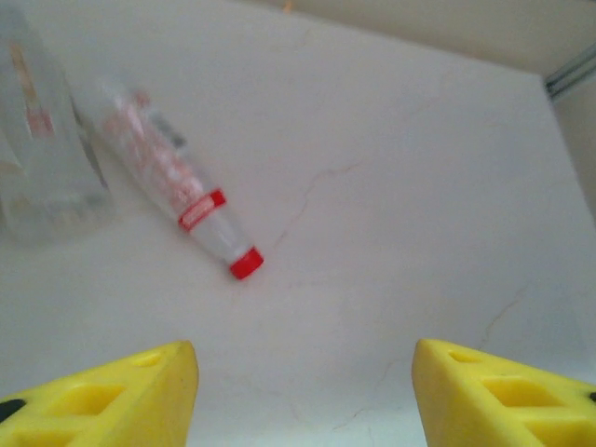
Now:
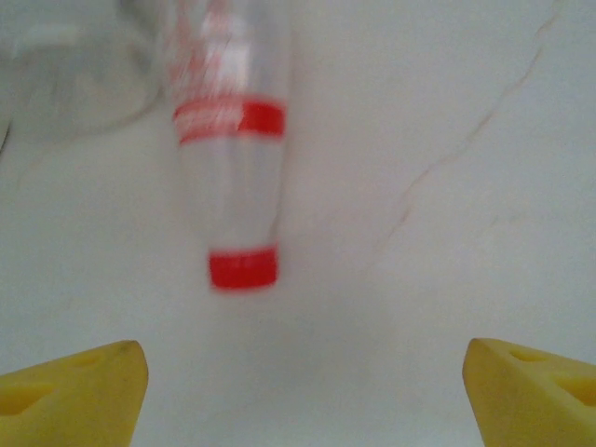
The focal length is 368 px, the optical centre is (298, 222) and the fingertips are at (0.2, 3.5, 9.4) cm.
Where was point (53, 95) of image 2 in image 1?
[51, 223]
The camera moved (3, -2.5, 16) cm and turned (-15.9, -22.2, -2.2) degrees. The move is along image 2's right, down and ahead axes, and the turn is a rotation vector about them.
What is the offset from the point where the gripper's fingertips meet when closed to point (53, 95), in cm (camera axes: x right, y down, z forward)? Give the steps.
In image 1: (51, 223)
Lens distortion: small
Corrected for the turn = (51, 223) rotated by (15.9, 22.2, 2.2) degrees = (219, 119)
Shift in x = 219 - 53 = 166 px
Pixels from centre = 219 - 298 = -79 px
Depth = (focal length * move right - pixels from centre * move ahead) / shift = (368 * 3 - (-79) * 16) / 166 = (1104 - (-1264)) / 166 = 2368 / 166 = 14.3 cm
Right of the camera: about -9.7 cm
Down from the camera: about -5.0 cm
From the fingertips = (right, down, depth) - fingertips = (-9.7, -5.0, 14.3) - (0.2, 3.5, 9.4) = (-9.9, -8.5, 4.9) cm
Between the fingers? no
